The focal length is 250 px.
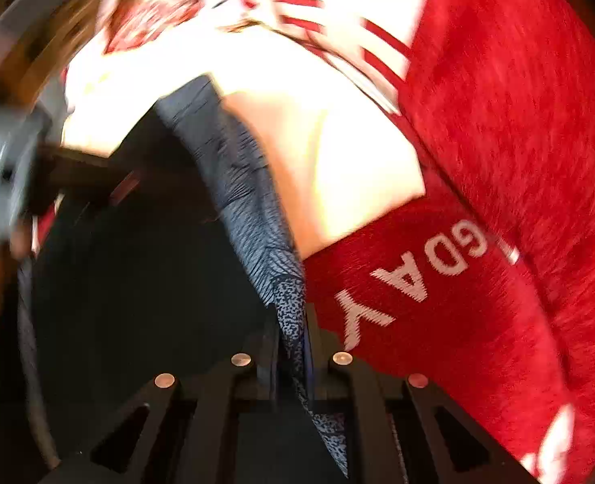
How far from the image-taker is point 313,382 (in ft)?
0.224

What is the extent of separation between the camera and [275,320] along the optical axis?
3.90 inches

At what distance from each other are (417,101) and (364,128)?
47mm

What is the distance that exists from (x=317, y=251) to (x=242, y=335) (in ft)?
0.193

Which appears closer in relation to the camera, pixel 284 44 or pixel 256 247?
pixel 256 247

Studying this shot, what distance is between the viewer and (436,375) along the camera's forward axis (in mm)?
95

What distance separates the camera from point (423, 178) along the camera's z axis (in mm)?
152

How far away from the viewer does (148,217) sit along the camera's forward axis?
0.478 ft

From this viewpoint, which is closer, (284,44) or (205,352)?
(205,352)

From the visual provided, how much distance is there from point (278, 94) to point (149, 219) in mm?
146

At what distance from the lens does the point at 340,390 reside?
66 millimetres

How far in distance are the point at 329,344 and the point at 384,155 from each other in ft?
0.405

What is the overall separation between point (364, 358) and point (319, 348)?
3.6cm

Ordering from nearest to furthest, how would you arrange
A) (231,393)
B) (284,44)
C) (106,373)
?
(231,393)
(106,373)
(284,44)

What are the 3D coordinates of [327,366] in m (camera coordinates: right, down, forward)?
(0.010, 0.041, 0.075)

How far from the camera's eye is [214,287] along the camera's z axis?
0.124m

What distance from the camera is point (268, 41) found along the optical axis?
244 millimetres

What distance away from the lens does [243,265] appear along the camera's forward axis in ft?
0.422

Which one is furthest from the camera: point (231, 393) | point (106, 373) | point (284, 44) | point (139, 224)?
point (284, 44)

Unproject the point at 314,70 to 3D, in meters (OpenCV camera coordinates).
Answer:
(0.018, -0.168, 0.202)

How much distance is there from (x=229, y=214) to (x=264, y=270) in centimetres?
4.2

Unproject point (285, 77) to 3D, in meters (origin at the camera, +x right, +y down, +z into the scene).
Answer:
(-0.010, -0.157, 0.200)
